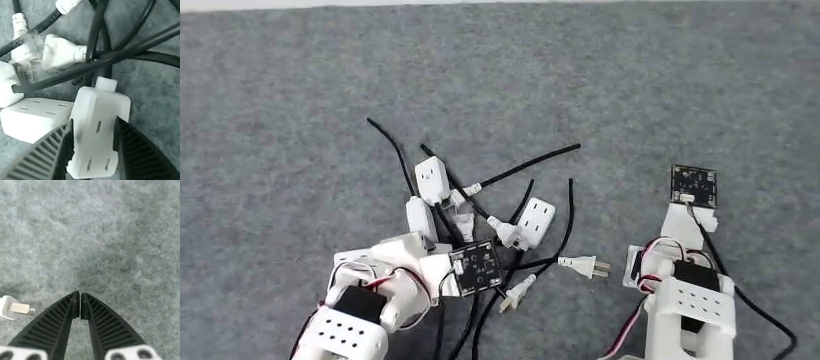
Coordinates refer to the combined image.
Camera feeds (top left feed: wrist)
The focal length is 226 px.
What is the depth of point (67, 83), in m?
0.156
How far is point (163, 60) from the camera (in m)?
0.118
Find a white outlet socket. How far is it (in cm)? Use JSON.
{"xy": [94, 132], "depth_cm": 12.1}
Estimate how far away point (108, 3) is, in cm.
13.7
